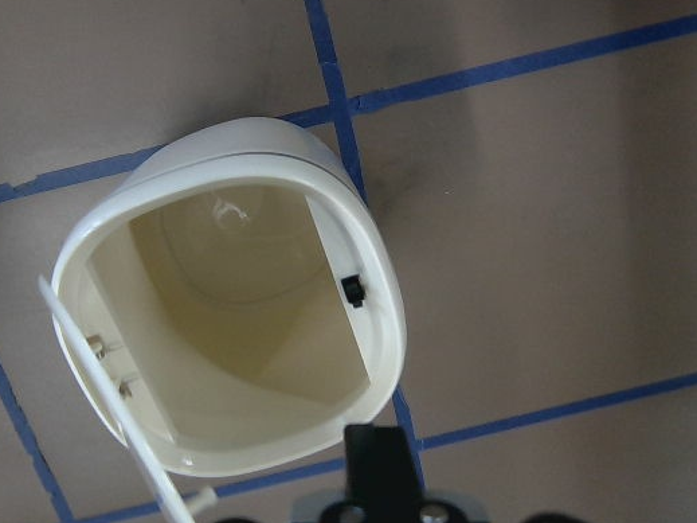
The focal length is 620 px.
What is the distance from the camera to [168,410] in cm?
26.1

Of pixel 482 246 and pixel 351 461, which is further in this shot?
pixel 482 246

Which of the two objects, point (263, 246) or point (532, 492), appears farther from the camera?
point (532, 492)

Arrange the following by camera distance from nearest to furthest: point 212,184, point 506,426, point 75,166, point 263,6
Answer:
1. point 212,184
2. point 263,6
3. point 75,166
4. point 506,426

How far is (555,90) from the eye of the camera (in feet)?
1.150

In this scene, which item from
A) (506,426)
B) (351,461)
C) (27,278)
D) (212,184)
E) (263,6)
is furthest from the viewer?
(506,426)

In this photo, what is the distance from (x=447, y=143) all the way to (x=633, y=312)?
17.5 centimetres

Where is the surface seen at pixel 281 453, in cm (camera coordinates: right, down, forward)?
(-2.8, 8.0, 26.1)

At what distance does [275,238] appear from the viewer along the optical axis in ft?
1.200

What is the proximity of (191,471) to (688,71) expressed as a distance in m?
0.338

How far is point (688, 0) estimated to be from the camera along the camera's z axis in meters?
0.338

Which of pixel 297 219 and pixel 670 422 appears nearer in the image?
pixel 297 219

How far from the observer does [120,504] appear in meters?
0.436

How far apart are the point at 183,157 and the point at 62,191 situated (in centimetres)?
14.0

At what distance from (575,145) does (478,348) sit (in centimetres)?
14.2

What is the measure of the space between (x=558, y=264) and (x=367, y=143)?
14.6 centimetres

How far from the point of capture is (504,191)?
37.2 cm

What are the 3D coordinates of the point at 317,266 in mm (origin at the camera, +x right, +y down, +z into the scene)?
(-19, 3, 374)

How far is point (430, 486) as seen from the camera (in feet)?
1.494

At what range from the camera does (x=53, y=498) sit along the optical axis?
42.8 centimetres

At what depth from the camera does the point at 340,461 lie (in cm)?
44.0

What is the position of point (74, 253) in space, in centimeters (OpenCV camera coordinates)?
(-9.8, -0.3, 21.9)

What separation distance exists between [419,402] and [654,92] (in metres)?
0.241
